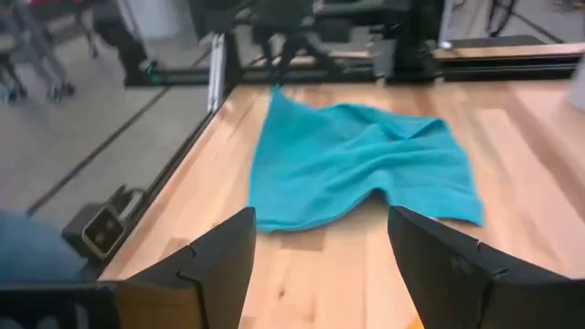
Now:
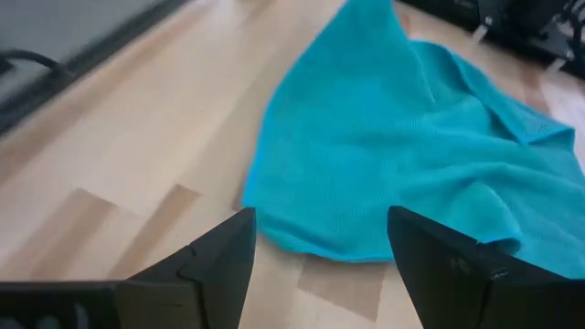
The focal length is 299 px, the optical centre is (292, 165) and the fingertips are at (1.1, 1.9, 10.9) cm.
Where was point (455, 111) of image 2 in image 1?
[359, 136]
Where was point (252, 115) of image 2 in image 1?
[244, 180]
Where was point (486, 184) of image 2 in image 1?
[381, 169]
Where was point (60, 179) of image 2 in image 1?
[162, 235]
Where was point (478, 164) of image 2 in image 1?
[371, 160]
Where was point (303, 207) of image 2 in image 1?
[278, 213]
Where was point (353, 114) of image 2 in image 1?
[299, 160]
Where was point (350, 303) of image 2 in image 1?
[308, 247]
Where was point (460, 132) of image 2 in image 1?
[360, 147]
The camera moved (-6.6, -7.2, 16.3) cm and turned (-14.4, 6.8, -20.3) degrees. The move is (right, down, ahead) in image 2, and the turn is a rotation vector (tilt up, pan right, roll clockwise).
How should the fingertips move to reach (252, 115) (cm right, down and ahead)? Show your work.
In image 1: (244, 180)
Lens distortion: small
Without the rotation = (244, 180) rotated by (14.4, -6.8, 20.3) degrees = (217, 80)
Shift in x = 217 - 252 = -35 px
Pixels from centre = 217 - 292 = -75 px
Depth = (focal length * move right - pixels from centre * move ahead) / shift = (299 * (-6.6) - (-75) * 16.3) / (-35) = (-1973.4 - (-1222.5)) / (-35) = -750.9 / (-35) = 21.5 cm
Right of the camera = (x - centre x) * depth / focal length = (252 - 292) * 21.5 / 299 = -2.9 cm
Down from the camera = (y - centre y) * depth / focal length = (115 - 165) * 21.5 / 299 = -3.6 cm
Offset = (right, down, depth) - fingertips = (-2.9, -3.6, 21.5) - (1.1, 1.9, 10.9) = (-4.0, -5.5, 10.6) cm
Between the fingers? no
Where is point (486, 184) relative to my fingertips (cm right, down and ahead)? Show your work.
In image 1: (381, 169)
Lens distortion: small
Without the rotation = (381, 169) rotated by (14.4, -6.8, 20.3) degrees = (352, 120)
Shift in x = 352 - 486 = -134 px
Pixels from centre = 352 - 292 = 60 px
Depth = (focal length * move right - pixels from centre * move ahead) / shift = (299 * (-6.6) - 60 * 16.3) / (-134) = (-1973.4 - 978) / (-134) = -2951.4 / (-134) = 22.0 cm
Right of the camera ≈ 14.5 cm
Down from the camera ≈ 1.4 cm
Offset = (right, down, depth) - fingertips = (14.5, 1.4, 22.0) - (1.1, 1.9, 10.9) = (13.4, -0.5, 11.1) cm
Between the fingers? no
